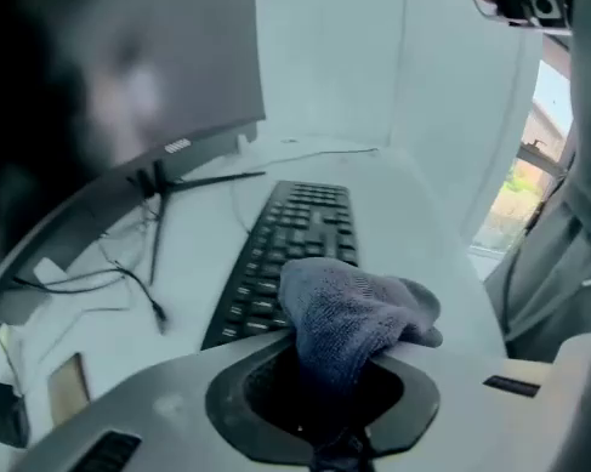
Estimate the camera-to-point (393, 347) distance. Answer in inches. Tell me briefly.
2.8 in or so.

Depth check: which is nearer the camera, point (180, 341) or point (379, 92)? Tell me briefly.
Going with point (180, 341).

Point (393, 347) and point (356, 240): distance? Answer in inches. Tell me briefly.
I'd say 6.0 in.

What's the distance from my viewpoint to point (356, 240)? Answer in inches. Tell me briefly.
8.4 in from the camera.

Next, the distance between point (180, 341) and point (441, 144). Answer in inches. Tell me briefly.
Roughly 37.6 in in a straight line.

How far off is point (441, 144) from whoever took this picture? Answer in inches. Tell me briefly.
22.7 in, roughly.

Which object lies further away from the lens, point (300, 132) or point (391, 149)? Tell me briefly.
Point (300, 132).

